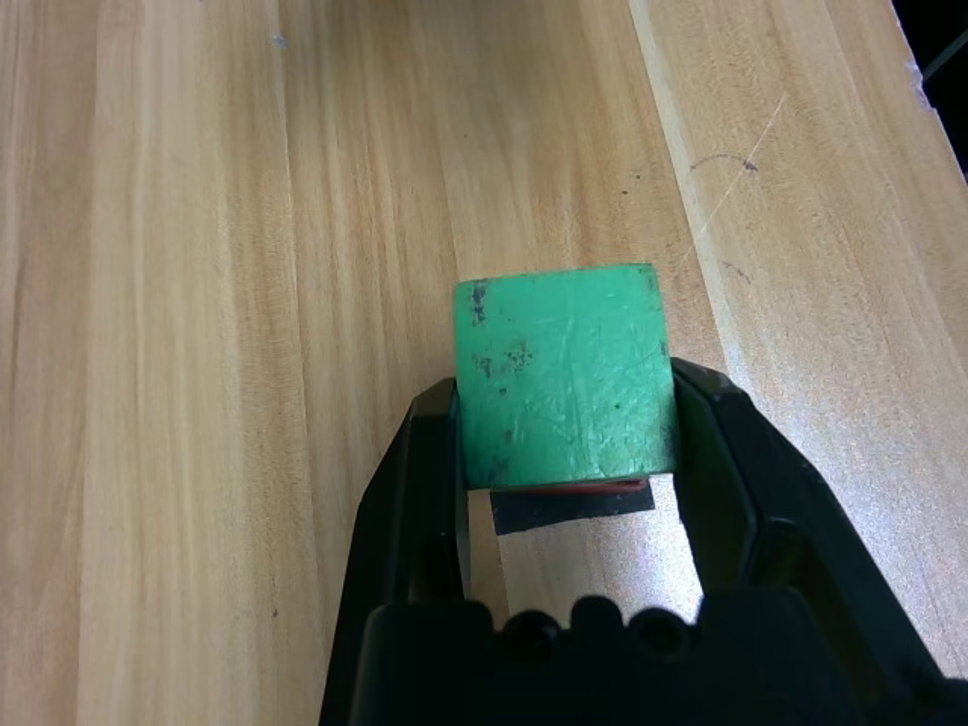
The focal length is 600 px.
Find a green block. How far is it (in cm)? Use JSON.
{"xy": [563, 371], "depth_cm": 11.0}
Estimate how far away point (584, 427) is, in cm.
10.7
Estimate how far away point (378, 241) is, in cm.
21.5
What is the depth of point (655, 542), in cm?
18.1
